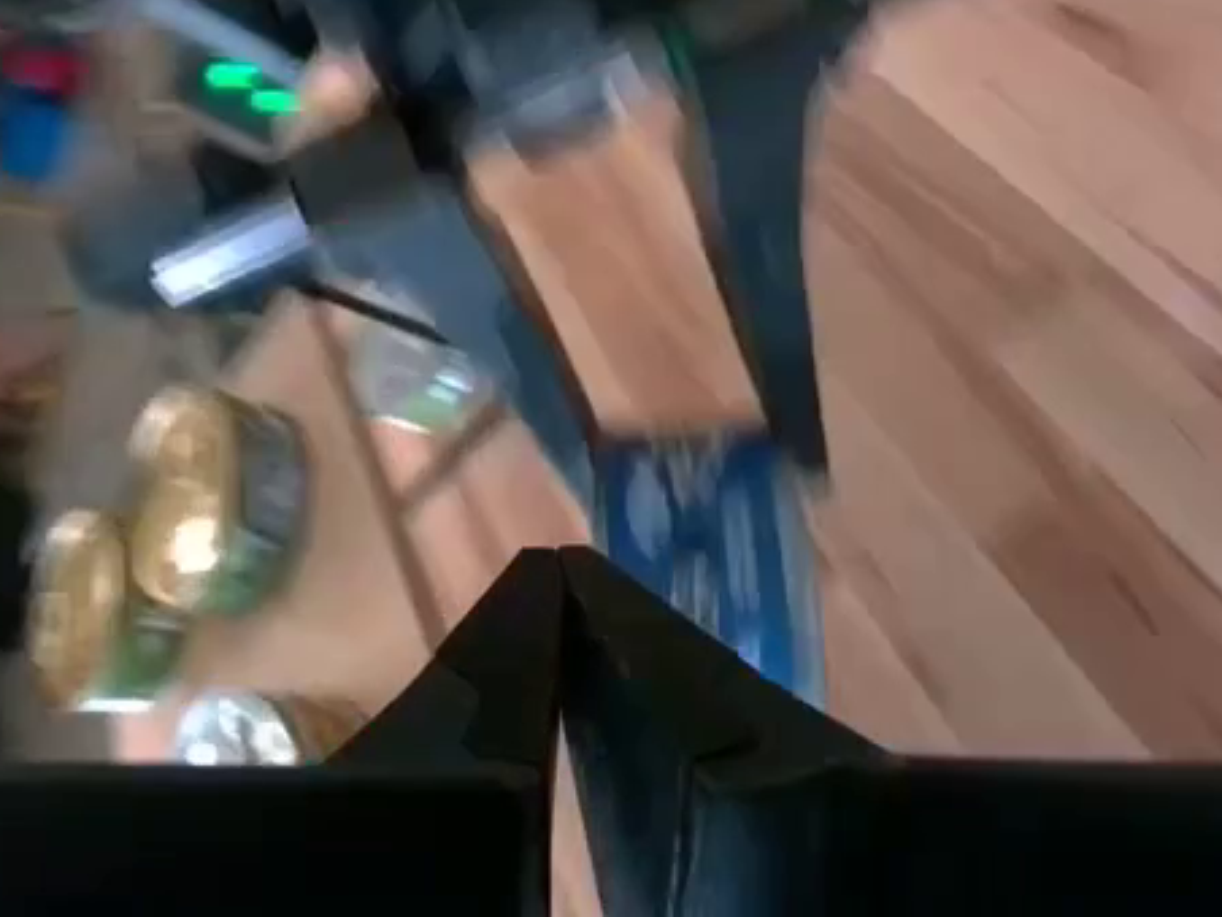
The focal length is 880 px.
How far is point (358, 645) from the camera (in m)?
0.282
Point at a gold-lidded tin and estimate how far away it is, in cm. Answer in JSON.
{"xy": [217, 447], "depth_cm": 30.5}
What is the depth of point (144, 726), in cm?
37.0
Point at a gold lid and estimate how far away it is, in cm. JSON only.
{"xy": [79, 569], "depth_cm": 37.0}
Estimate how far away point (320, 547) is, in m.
0.308
